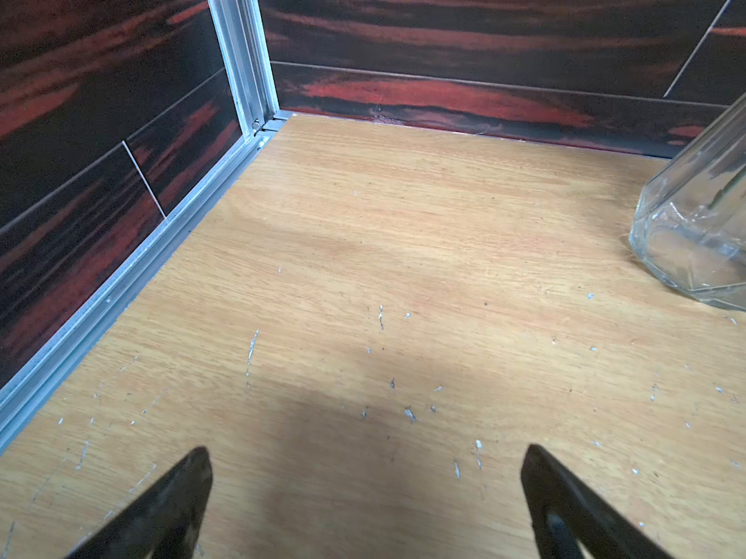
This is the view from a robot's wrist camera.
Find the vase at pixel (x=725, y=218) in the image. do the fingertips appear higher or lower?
The fingertips are lower in the image.
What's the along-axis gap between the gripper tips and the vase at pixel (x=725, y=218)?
Along where the gripper points, the separation between its tips and the vase at pixel (x=725, y=218) is 11.6 cm.
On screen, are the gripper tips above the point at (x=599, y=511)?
Yes.
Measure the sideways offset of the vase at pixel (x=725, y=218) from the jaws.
Lining my fingers up with the vase at pixel (x=725, y=218) takes a sideways move of 21.3 cm right.
